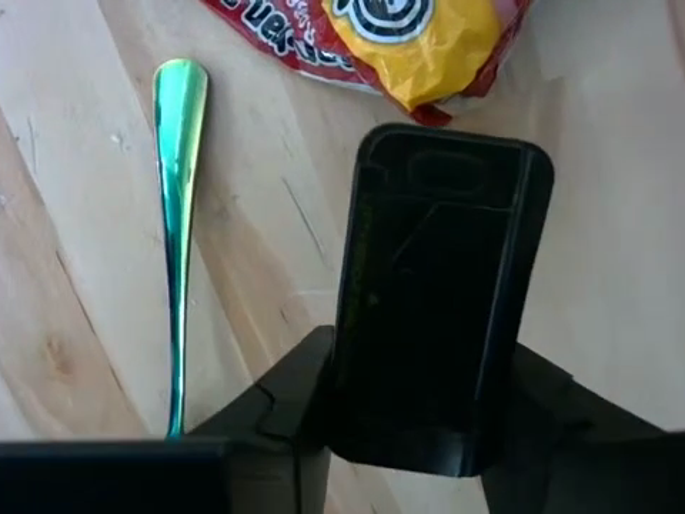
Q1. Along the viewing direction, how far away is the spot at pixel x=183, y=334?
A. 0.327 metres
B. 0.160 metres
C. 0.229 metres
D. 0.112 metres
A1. B

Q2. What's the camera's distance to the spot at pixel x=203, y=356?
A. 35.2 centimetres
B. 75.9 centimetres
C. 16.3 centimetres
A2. C

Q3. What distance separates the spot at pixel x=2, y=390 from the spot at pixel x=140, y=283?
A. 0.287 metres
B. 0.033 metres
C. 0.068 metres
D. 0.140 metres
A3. C

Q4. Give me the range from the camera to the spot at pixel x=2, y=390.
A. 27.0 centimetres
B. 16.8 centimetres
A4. B

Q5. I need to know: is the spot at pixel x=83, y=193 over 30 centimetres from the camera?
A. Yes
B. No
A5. B

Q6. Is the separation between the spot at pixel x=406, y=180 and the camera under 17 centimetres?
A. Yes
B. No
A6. A

